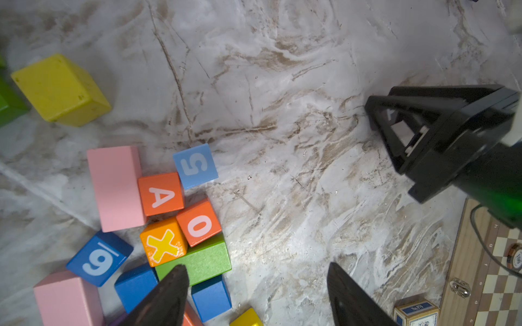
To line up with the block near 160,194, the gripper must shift left.
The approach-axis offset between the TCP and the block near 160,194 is 6.1 cm.
